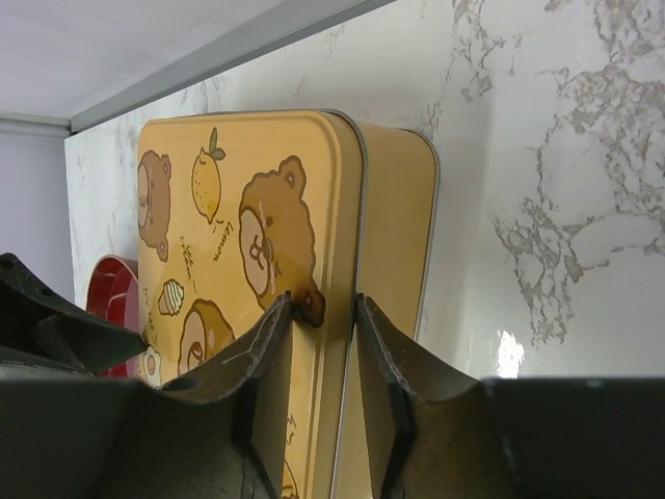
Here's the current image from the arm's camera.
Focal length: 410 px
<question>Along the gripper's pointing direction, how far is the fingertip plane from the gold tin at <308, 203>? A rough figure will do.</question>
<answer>2 cm</answer>
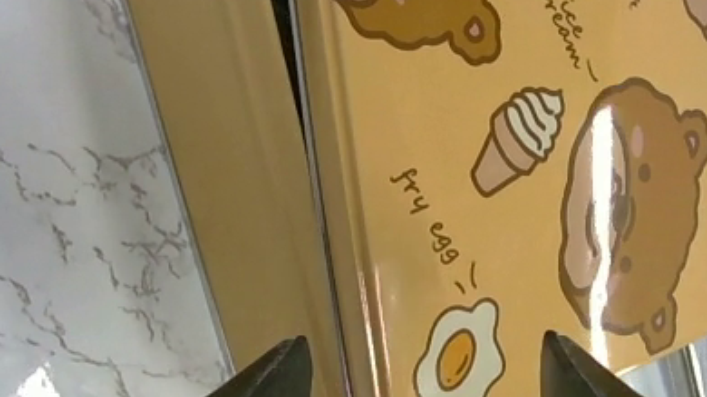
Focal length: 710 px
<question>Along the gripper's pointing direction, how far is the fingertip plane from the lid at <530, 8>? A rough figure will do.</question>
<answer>9 cm</answer>
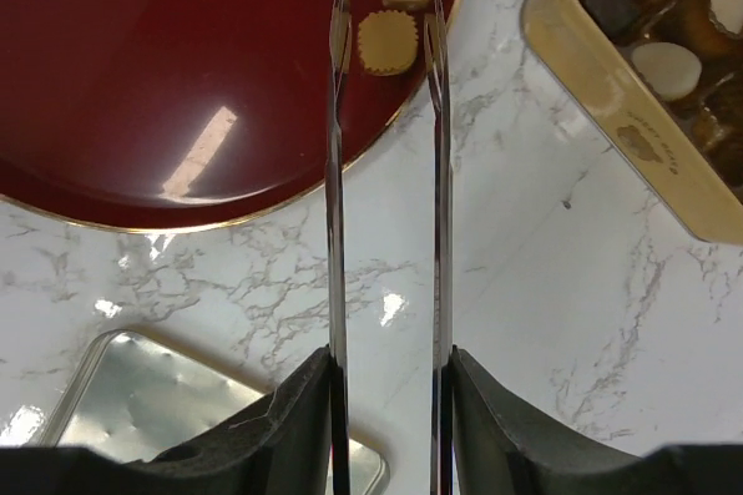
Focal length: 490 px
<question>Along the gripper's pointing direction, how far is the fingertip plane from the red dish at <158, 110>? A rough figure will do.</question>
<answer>15 cm</answer>
